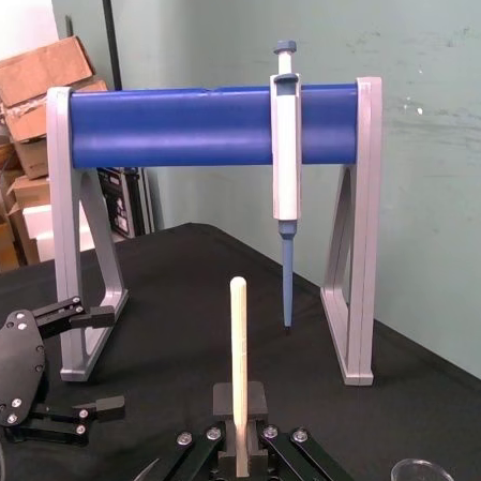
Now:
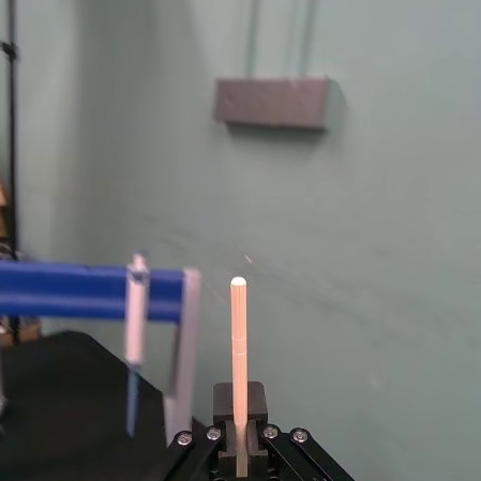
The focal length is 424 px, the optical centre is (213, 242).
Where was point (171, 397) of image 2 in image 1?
[334, 286]
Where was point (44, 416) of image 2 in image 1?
[172, 310]
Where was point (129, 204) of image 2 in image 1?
[248, 78]
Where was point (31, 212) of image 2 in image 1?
hidden
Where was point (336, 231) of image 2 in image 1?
out of view
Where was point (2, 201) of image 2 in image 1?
hidden
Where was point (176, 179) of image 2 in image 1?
[307, 26]
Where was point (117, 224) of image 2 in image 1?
hidden
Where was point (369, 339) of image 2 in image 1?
out of view
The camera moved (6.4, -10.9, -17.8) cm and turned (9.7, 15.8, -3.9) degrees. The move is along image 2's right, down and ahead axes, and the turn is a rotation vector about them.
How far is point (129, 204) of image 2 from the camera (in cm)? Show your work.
In image 1: (248, 78)
Lens distortion: small
Without the rotation = (248, 78) rotated by (-9.7, -15.8, 3.9) degrees = (139, 154)
Parallax in y = 154 - 204 = -50 px
Pixels from centre = 154 - 242 = -88 px
Depth = (focal length × move down - pixels from centre × move ahead) / parallax = (424 × (-10.9) - (-88) × (-17.8)) / (-50) = (-4621.6 - 1566.4) / (-50) = -6188 / (-50) = 123.8 cm
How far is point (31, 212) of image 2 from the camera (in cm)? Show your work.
In image 1: hidden, so can't triangulate
Estimated depth ≈ 169.7 cm
